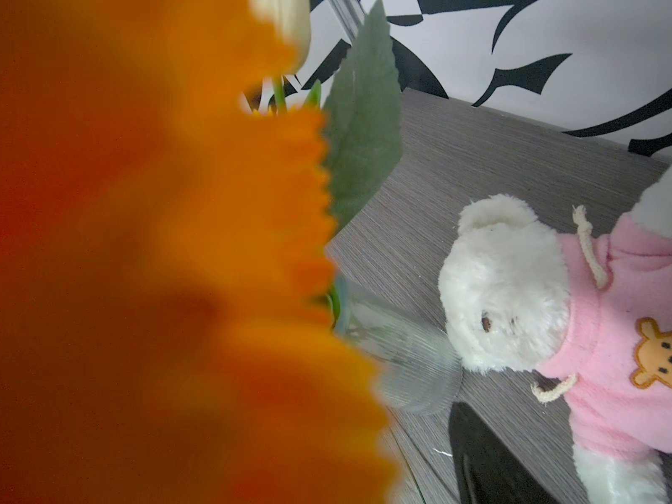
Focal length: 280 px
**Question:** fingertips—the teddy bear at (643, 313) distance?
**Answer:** About 0.176 m.

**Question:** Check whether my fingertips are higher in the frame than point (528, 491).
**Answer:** Yes.

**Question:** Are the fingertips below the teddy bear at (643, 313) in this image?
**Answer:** Yes.

